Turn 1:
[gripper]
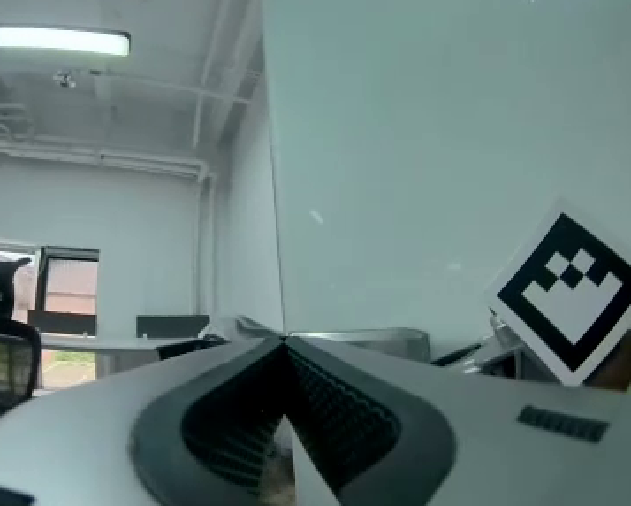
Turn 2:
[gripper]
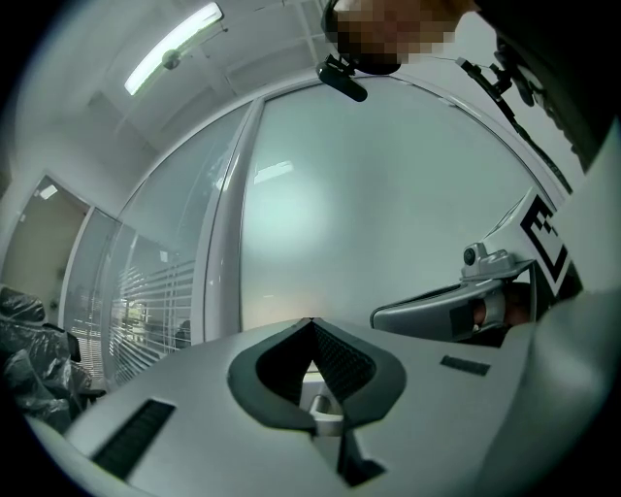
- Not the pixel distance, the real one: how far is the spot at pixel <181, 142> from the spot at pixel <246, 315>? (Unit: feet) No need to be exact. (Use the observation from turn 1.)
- The segment joining the spot at pixel <181, 142> and the spot at pixel <246, 315> has a length of 8 ft.
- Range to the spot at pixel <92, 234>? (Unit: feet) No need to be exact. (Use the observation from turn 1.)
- The spot at pixel <92, 234> appears at a camera distance of 8 ft.
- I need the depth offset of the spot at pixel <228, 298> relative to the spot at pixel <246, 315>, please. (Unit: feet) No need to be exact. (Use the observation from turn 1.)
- The spot at pixel <228, 298> is farther from the camera than the spot at pixel <246, 315> by 2 ft.
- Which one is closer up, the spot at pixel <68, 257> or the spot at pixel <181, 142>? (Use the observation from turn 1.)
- Measured from the camera, the closer of the spot at pixel <68, 257> and the spot at pixel <181, 142> is the spot at pixel <68, 257>.
